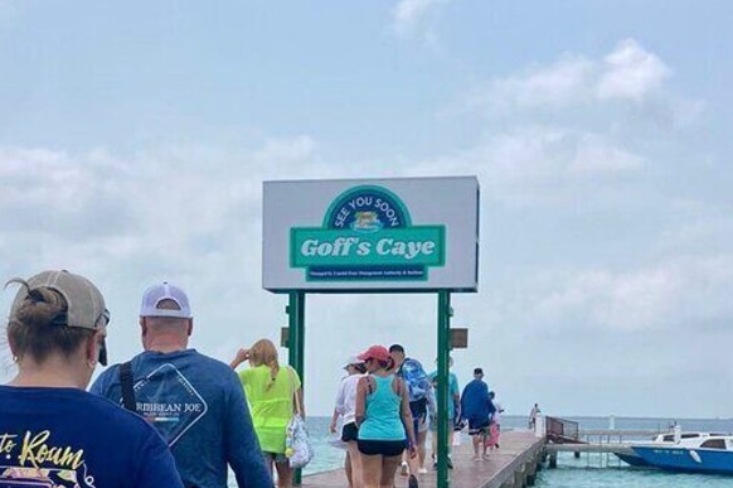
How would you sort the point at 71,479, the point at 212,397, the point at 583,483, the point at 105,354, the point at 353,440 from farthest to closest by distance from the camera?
the point at 583,483, the point at 353,440, the point at 212,397, the point at 105,354, the point at 71,479

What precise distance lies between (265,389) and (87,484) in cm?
632

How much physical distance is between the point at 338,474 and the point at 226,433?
1436cm

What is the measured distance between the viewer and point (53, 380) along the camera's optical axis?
261 cm

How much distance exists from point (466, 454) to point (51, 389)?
24811 millimetres

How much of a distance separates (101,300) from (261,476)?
67.1 inches

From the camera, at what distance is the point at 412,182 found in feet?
45.5

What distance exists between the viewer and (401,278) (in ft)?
45.6

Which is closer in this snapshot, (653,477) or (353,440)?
(353,440)

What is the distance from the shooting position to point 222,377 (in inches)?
172

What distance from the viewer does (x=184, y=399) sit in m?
4.34

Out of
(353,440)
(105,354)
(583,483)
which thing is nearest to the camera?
(105,354)

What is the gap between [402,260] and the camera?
545 inches

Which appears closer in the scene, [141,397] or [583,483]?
[141,397]

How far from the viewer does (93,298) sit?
2.74 m

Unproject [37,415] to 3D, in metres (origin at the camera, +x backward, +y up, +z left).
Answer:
(-2.53, -0.37, 0.70)

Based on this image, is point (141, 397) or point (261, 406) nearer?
point (141, 397)

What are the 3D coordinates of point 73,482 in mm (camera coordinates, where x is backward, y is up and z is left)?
(-2464, -495, 608)

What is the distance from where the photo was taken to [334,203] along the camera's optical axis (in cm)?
1405

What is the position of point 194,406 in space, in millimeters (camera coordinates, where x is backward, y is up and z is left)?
(-4331, -592, 626)

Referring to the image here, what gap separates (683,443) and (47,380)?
45034 millimetres

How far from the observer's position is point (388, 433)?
407 inches

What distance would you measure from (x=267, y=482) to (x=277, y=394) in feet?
14.6
